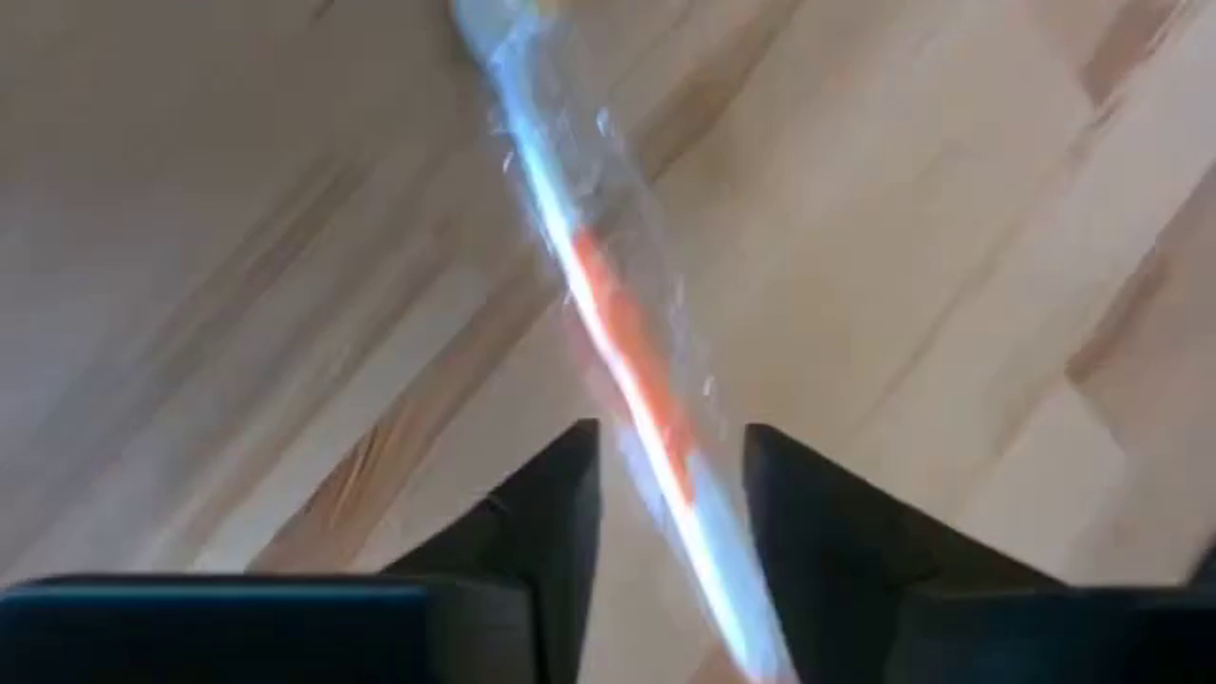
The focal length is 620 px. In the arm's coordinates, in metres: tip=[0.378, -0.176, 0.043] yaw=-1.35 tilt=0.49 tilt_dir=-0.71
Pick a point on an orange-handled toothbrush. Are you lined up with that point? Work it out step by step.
Orange-handled toothbrush: at (612, 327)
Spot straight below the gripper: (618, 432)
Error right in the picture ≈ -0.002 m
Error up in the picture ≈ 0.022 m
Picture right, in the arm's axes = (cos(yaw), sin(yaw)) = (cos(-1.35), sin(-1.35)) = (0.219, -0.976)
Picture up, in the arm's axes = (-sin(yaw), cos(yaw)) = (0.976, 0.219)
Move = error right × picture right + error up × picture up = -0.002 × (0.219, -0.976) + 0.022 × (0.976, 0.219) = (0.021, 0.007) m
New position = tip + move = (0.378, -0.176) + (0.021, 0.007) = (0.399, -0.169) m
Distance to move = √(0.021² + 0.007²) = 0.022 m
Lined up (within 0.02 m)? 0.022 ≥ 0.02, so no
